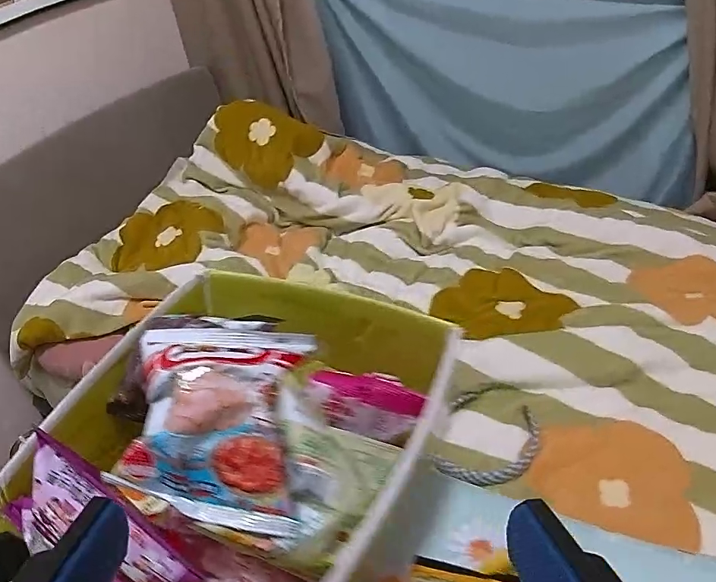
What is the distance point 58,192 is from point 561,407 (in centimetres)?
125.3

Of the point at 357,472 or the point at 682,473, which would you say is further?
the point at 682,473

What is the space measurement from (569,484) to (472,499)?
248 mm

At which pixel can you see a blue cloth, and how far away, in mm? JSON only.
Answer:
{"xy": [503, 74], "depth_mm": 1275}

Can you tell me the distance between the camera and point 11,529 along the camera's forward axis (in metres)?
0.235

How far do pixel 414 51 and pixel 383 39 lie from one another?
11.1 cm

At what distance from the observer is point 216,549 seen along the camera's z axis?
245mm

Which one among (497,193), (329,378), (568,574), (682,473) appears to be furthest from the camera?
(497,193)

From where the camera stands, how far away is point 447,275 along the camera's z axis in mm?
882

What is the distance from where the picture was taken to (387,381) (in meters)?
0.350

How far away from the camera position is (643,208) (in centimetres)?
99.2

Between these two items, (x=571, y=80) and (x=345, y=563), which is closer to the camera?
(x=345, y=563)

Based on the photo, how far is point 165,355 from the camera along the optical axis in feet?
0.879

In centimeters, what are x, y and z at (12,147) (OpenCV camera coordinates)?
(-90.7, -44.2, 97.1)

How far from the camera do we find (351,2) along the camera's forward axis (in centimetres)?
132.2

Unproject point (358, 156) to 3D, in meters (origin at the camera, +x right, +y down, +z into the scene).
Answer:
(0.007, -0.360, 1.214)

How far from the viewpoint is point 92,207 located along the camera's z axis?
1.137 m

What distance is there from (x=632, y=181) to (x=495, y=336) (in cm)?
94.2
